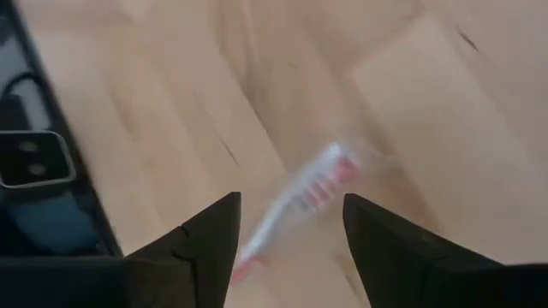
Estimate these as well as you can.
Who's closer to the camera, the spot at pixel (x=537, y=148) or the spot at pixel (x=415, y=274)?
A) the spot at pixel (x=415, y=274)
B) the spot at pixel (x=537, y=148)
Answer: A
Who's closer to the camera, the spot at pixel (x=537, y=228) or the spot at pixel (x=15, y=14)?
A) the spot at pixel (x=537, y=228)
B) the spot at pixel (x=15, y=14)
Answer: A
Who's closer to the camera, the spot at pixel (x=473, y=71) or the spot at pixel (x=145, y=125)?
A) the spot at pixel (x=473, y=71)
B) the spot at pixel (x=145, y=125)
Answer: A
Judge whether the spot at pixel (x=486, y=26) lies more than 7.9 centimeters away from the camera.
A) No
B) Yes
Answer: B
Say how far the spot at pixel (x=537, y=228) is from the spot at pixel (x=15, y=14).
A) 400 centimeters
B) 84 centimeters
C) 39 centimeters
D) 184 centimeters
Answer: C
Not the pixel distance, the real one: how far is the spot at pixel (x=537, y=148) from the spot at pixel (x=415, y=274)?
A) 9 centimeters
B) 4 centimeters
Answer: A
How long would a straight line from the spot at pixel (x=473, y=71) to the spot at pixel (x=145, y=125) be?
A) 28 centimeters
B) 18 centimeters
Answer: B
